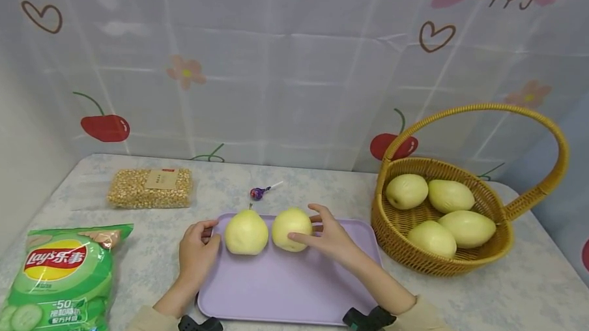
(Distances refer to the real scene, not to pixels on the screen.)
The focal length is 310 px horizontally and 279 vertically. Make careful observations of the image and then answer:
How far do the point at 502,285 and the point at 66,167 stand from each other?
87.5 centimetres

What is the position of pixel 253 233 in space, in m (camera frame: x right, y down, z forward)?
(-0.068, 0.125, 0.504)

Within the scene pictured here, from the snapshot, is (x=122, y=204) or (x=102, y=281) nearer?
(x=102, y=281)

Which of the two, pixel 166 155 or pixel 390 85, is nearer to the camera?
pixel 390 85

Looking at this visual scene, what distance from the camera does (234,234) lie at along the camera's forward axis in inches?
19.48

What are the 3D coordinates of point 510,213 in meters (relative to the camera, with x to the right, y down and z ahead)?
(0.364, 0.093, 0.562)

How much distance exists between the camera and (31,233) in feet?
1.57

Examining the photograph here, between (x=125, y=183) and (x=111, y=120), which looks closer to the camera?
(x=125, y=183)

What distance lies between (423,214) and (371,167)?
15.7 cm

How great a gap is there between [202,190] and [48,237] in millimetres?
283

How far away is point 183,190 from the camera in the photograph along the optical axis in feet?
1.93

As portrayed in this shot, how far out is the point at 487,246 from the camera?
574mm

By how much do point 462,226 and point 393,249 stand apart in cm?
12.0

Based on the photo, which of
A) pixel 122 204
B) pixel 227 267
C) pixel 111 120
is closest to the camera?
pixel 227 267

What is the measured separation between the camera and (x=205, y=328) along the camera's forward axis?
39.9 cm

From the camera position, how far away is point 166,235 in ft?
1.80

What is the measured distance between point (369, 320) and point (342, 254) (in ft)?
0.35

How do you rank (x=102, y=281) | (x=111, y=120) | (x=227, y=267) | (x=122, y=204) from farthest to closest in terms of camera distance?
(x=111, y=120) > (x=122, y=204) > (x=227, y=267) > (x=102, y=281)

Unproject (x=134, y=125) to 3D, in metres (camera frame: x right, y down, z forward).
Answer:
(-0.345, -0.097, 0.647)

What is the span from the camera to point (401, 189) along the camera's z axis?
2.047 feet

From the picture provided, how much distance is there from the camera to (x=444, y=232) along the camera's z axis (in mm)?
534

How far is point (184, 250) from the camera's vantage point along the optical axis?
477 mm

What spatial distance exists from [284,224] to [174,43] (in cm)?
38.6
